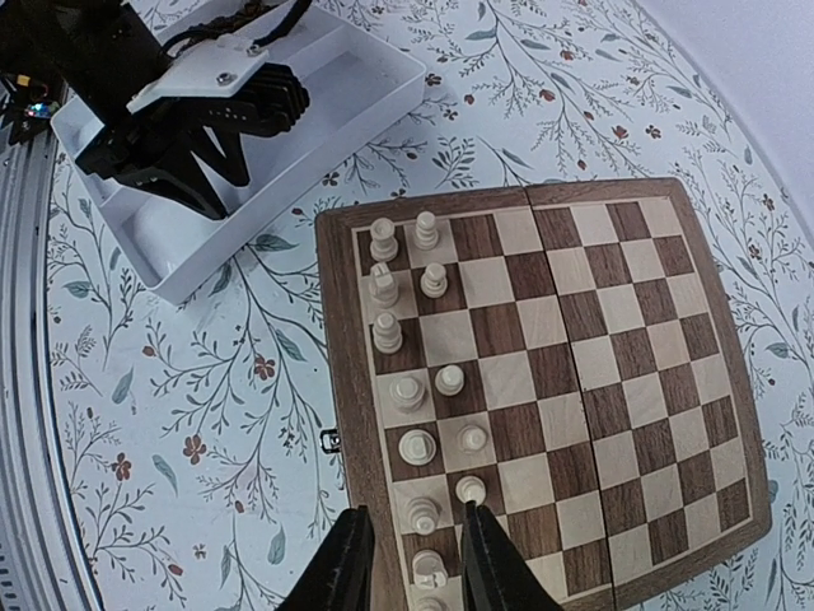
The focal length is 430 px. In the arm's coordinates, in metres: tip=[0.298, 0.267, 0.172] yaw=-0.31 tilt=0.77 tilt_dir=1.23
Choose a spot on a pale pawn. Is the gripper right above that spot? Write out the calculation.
Pale pawn: at (434, 279)
Spot straight below the gripper: (406, 480)
Gap right in the picture ≈ 0.017 m
Gap up in the picture ≈ 0.108 m
Picture right, in the arm's axes = (cos(yaw), sin(yaw)) = (cos(-0.31), sin(-0.31)) = (0.952, -0.305)
Picture up, in the arm's axes = (-sin(yaw), cos(yaw)) = (0.305, 0.952)
Move = gap right * picture right + gap up * picture up = 0.017 * (0.952, -0.305) + 0.108 * (0.305, 0.952) = (0.049, 0.098) m
New position = tip + move = (0.298, 0.267) + (0.049, 0.098) = (0.347, 0.365) m
Length of the move = sqrt(0.049^2 + 0.098^2) = 0.110 m
Lined up (within 0.02 m)? 0.110 >= 0.02, so no
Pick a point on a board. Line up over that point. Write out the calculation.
Board: at (583, 318)
Spot straight below the gripper: (406, 480)
Gap right in the picture ≈ 0.111 m
Gap up in the picture ≈ 0.091 m
Picture right, in the arm's axes = (cos(yaw), sin(yaw)) = (cos(-0.31), sin(-0.31)) = (0.952, -0.305)
Picture up, in the arm's axes = (-sin(yaw), cos(yaw)) = (0.305, 0.952)
Move = gap right * picture right + gap up * picture up = 0.111 * (0.952, -0.305) + 0.091 * (0.305, 0.952) = (0.133, 0.053) m
New position = tip + move = (0.298, 0.267) + (0.133, 0.053) = (0.431, 0.320) m
Length of the move = sqrt(0.133^2 + 0.053^2) = 0.143 m
Lined up before the move (within 0.02 m)? 0.143 >= 0.02, so no
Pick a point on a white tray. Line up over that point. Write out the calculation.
White tray: at (363, 83)
Spot straight below the gripper: (406, 480)
Gap right in the picture ≈ -0.032 m
Gap up in the picture ≈ 0.313 m
Picture right, in the arm's axes = (cos(yaw), sin(yaw)) = (cos(-0.31), sin(-0.31)) = (0.952, -0.305)
Picture up, in the arm's axes = (-sin(yaw), cos(yaw)) = (0.305, 0.952)
Move = gap right * picture right + gap up * picture up = -0.032 * (0.952, -0.305) + 0.313 * (0.305, 0.952) = (0.065, 0.308) m
New position = tip + move = (0.298, 0.267) + (0.065, 0.308) = (0.363, 0.575) m
Length of the move = sqrt(0.065^2 + 0.308^2) = 0.315 m
Lined up before the move (within 0.02 m)? 0.315 >= 0.02, so no
